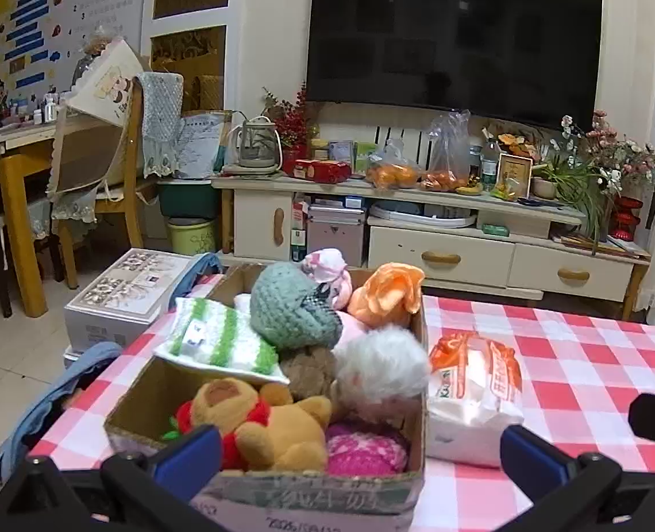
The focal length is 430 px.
The scene depth at pixel <400, 146> is 158 cm.
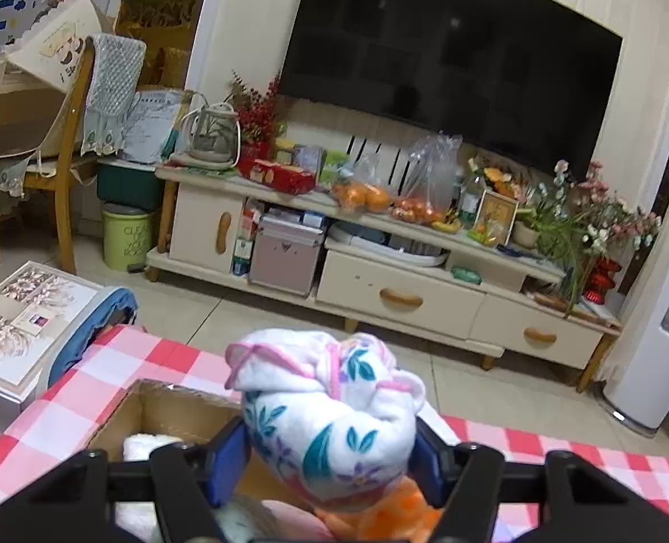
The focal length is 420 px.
The scene depth at pixel <621, 268> is 143 cm.
